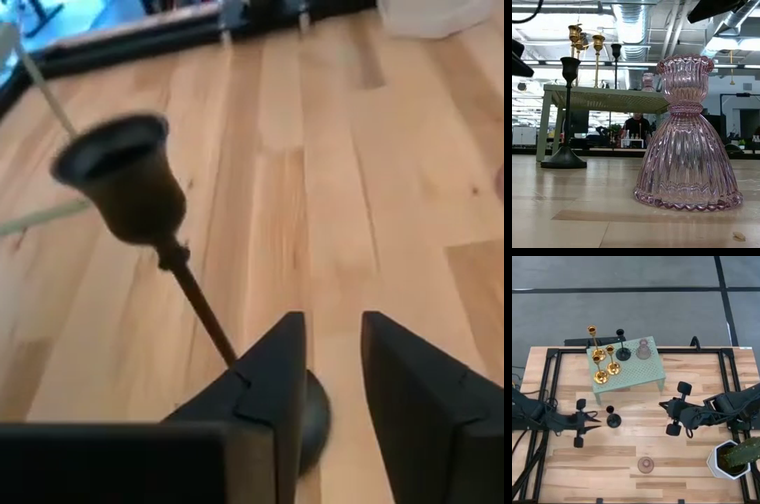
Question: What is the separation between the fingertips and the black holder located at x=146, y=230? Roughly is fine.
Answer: ~6 cm.

